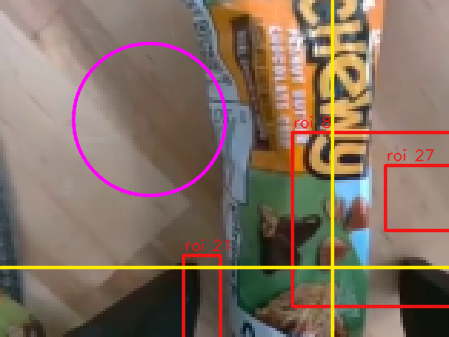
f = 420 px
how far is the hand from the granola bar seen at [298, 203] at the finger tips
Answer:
4.4 centimeters
